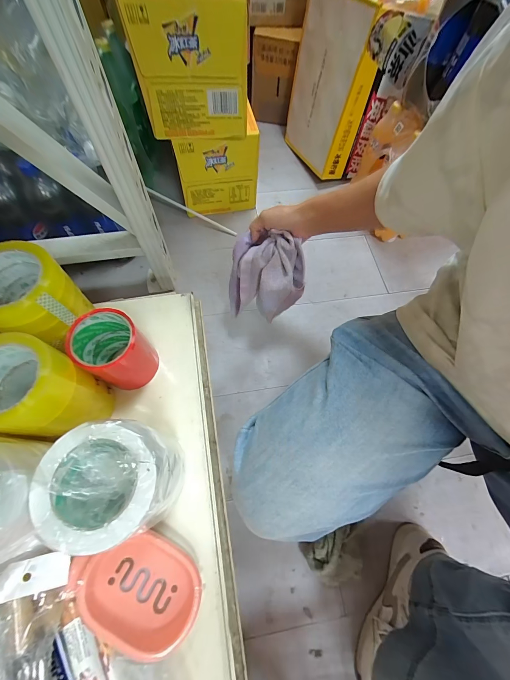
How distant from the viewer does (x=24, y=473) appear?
0.265 m

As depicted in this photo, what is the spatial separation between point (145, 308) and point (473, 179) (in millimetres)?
485

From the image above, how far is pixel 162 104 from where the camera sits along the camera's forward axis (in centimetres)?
54.4

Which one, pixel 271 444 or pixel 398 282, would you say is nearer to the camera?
pixel 271 444

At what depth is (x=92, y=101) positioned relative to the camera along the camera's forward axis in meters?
0.326

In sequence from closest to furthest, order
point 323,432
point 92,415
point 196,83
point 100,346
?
point 323,432
point 92,415
point 100,346
point 196,83

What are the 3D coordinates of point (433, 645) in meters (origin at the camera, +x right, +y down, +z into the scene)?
(0.225, 0.386, 0.350)

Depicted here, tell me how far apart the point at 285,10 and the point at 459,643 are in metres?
1.348

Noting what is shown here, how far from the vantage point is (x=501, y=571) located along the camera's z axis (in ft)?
1.662

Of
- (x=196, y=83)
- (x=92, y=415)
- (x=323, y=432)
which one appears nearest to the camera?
(x=323, y=432)

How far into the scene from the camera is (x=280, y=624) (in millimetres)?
467

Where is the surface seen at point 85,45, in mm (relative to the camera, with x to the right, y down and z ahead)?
(-184, -319, 301)

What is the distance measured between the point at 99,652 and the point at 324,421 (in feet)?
1.212

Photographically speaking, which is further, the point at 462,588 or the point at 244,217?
the point at 244,217

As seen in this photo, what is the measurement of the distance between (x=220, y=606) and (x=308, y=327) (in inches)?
21.08

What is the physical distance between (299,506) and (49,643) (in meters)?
0.310

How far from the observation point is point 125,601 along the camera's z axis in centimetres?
33.6

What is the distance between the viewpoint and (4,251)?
13.00 inches

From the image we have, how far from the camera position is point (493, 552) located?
518 mm

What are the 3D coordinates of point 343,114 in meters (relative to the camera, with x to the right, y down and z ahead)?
(0.223, -0.566, 0.696)

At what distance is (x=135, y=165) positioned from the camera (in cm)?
45.9

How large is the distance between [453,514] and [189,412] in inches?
21.56

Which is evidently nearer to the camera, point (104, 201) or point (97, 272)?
point (104, 201)
